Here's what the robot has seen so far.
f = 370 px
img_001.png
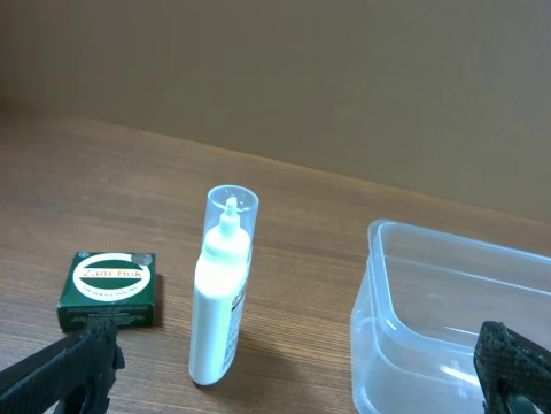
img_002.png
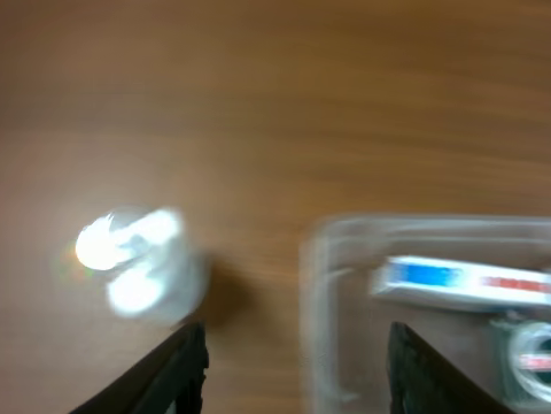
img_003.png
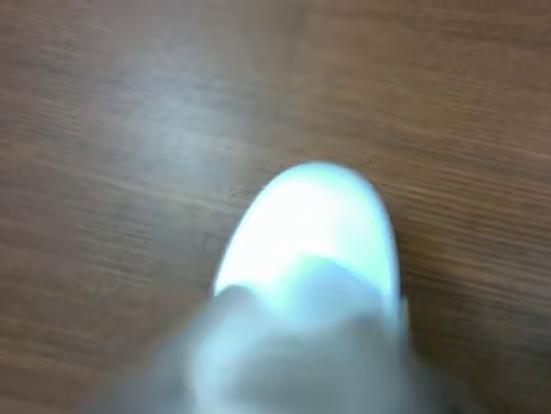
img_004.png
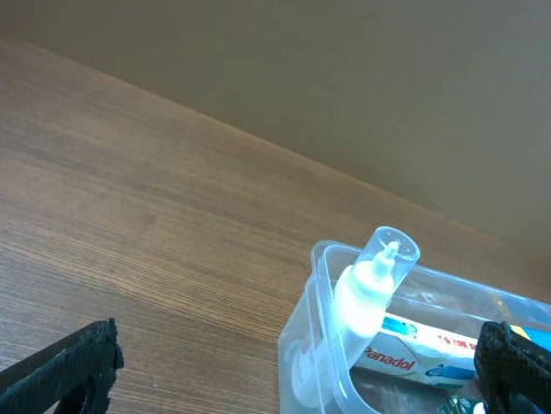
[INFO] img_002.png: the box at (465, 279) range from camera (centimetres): 25.9
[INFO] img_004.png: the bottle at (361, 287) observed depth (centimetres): 22.0
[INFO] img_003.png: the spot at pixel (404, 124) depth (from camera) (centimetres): 15.0
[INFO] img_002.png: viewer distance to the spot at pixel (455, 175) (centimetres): 34.7
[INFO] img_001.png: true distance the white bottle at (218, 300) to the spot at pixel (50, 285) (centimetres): 18.4
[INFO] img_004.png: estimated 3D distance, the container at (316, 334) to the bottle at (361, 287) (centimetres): 4.0
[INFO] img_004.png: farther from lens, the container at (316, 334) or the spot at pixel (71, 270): spot at pixel (71, 270)
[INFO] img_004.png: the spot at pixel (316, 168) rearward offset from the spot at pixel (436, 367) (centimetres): 29.9
